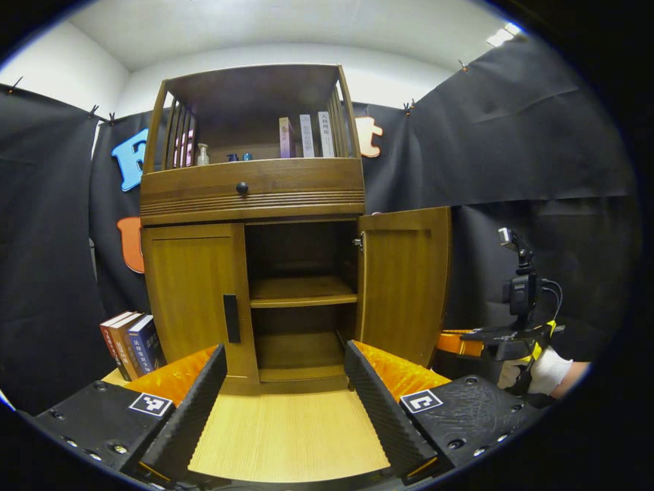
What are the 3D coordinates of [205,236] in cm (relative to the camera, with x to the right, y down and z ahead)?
(-26.7, -2.3, 47.4)

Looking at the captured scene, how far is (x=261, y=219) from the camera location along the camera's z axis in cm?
49.4

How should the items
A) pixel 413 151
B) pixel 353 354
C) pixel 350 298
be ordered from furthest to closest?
pixel 413 151, pixel 350 298, pixel 353 354

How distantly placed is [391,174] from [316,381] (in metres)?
1.064

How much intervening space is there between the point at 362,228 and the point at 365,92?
3.551 ft

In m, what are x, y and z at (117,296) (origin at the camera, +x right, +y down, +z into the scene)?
(-0.984, 0.290, 0.778)

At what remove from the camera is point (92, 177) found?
669 mm

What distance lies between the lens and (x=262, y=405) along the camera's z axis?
50.8cm

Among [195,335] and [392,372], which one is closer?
[392,372]

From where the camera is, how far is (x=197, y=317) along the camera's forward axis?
489 millimetres

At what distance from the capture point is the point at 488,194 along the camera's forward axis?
0.764 m

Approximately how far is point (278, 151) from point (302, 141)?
0.686 ft

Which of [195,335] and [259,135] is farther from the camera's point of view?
[259,135]

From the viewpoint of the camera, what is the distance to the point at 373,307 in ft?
1.599

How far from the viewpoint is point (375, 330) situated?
1.568 ft

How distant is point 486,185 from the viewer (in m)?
0.760

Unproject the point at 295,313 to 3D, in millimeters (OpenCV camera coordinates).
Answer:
(-113, 300, 873)

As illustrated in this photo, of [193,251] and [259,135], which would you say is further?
[259,135]

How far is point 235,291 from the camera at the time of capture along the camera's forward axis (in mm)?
497

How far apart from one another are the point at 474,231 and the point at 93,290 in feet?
5.641

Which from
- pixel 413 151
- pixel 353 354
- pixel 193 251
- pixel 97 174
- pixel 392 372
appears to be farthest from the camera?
pixel 413 151

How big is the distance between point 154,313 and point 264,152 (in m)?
0.764

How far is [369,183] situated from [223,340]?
95.3 centimetres
